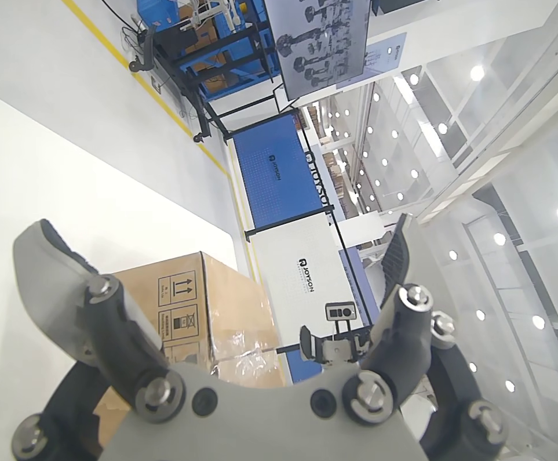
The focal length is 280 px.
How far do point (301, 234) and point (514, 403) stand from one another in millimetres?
5318

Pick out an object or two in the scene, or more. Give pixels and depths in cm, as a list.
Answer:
- box (212, 300): 31.0 cm

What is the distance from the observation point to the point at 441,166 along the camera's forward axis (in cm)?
496.8

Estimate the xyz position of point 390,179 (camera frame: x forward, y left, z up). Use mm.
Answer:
(5895, -2372, 1080)

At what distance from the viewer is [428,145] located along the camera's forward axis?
4.95m

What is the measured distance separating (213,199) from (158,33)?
57.33 inches

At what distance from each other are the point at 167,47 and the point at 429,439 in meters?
2.59

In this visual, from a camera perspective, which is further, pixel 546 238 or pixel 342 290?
pixel 546 238

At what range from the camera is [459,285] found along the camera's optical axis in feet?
19.14

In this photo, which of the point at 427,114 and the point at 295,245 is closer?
the point at 295,245

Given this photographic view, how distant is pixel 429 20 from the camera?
9.718ft

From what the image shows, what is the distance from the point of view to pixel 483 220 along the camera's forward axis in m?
5.20

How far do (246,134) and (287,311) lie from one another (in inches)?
93.44

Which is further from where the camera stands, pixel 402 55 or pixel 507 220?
pixel 507 220

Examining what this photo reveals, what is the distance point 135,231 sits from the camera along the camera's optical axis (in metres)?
0.46

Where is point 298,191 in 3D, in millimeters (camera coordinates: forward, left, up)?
(3437, -243, 488)

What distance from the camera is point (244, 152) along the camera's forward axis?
3.70m

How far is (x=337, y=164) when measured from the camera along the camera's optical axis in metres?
5.58
